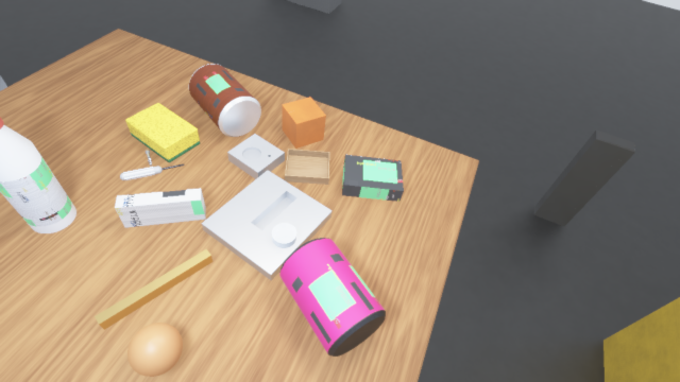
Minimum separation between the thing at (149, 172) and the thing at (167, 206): 2.4 inches
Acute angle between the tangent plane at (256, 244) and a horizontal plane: 0°
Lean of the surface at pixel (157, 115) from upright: 90°
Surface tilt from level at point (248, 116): 90°
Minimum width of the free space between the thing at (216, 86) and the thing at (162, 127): 1.1 inches
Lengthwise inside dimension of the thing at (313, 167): 2.5 inches
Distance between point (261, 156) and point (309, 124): 3.6 inches
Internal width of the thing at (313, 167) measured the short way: 2.1 inches
